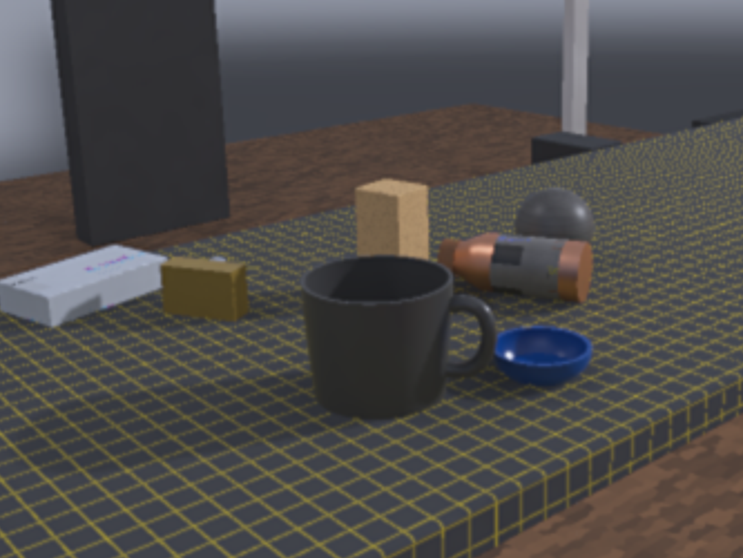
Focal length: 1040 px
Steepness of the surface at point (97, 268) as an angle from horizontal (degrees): 2 deg
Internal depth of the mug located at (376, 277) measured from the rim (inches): 2.7 inches
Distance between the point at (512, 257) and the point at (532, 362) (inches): 5.0 inches
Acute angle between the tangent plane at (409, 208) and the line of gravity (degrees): 0 deg
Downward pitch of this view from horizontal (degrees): 19 deg
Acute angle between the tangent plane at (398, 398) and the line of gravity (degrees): 6 deg
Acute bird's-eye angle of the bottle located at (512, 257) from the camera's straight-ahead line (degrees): 64 deg
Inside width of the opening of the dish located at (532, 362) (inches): 2.3 inches
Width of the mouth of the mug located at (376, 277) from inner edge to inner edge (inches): 3.5 inches
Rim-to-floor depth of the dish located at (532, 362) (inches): 0.6 inches
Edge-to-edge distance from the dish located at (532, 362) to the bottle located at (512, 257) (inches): 3.2 inches
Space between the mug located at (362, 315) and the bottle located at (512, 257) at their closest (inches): 5.2 inches
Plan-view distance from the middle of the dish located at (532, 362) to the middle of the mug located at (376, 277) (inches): 4.2 inches
